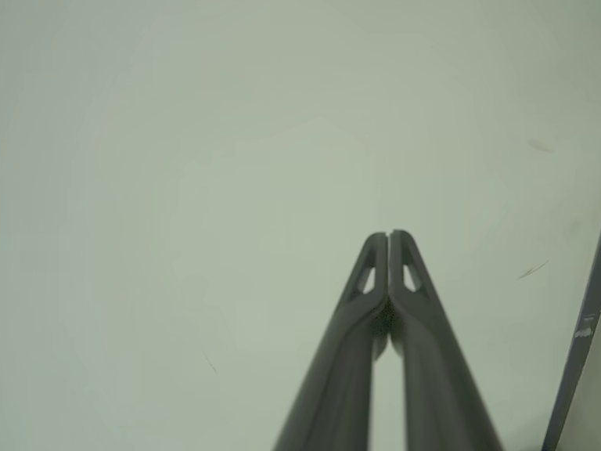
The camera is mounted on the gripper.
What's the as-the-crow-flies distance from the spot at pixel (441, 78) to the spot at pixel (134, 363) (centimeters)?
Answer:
Looks like 72.5 cm.
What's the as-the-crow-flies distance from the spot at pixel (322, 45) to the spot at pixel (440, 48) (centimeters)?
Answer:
Looks like 14.9 cm.
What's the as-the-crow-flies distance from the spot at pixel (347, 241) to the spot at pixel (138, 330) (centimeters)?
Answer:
Looks like 40.3 cm.
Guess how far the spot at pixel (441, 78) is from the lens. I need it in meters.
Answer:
Roughly 0.490 m.
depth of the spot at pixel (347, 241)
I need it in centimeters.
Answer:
The depth is 64.4 cm.
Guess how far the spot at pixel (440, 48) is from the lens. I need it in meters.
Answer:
Its depth is about 0.469 m.
